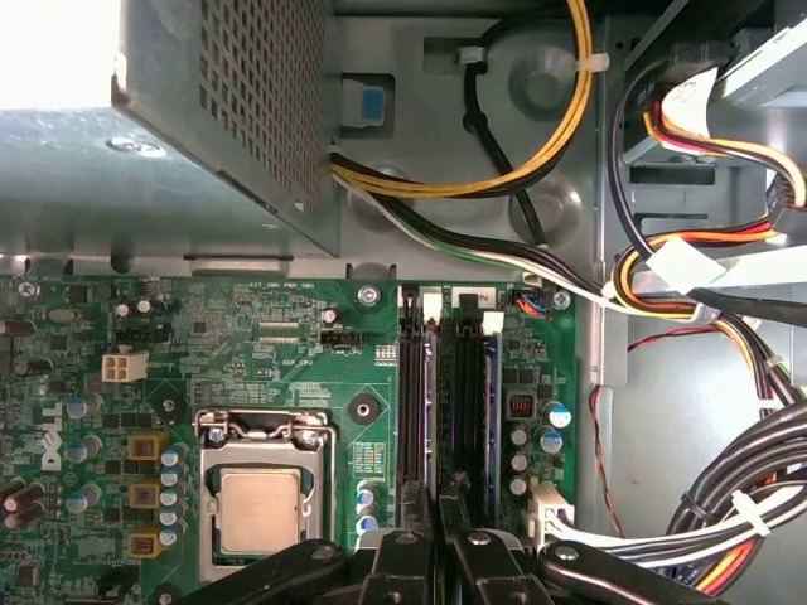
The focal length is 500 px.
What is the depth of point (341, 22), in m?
0.202
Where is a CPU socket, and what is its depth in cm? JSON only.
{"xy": [259, 506], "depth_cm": 18.5}
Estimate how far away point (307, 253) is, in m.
0.186
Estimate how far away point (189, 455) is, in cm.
18.9
